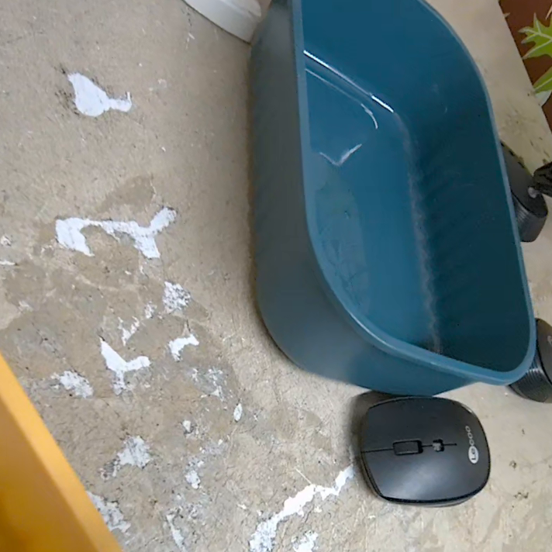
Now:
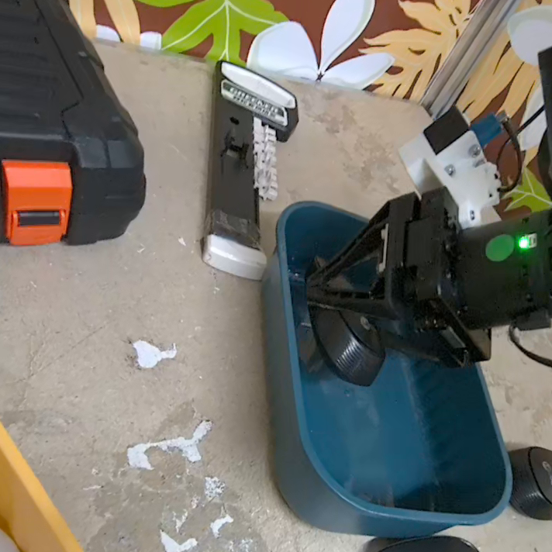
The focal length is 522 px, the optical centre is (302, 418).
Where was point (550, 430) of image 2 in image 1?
[548, 308]
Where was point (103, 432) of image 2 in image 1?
[20, 188]
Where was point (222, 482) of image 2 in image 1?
[186, 292]
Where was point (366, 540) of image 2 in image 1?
[356, 393]
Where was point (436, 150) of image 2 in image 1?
moved
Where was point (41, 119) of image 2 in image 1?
out of view
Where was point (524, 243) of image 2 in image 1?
moved
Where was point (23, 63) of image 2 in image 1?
out of view
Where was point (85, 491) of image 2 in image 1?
out of view
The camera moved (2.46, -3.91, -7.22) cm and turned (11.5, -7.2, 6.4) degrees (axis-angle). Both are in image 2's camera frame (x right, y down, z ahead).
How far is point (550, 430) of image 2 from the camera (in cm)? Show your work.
Match in image 1: (548, 308)
Lens distortion: small, but non-square pixels can throw off triangulation
Estimated depth ≈ 52.8 cm
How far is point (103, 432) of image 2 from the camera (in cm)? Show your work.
Match in image 1: (20, 188)
Lens distortion: small, but non-square pixels can throw off triangulation
Estimated depth ≈ 31.4 cm
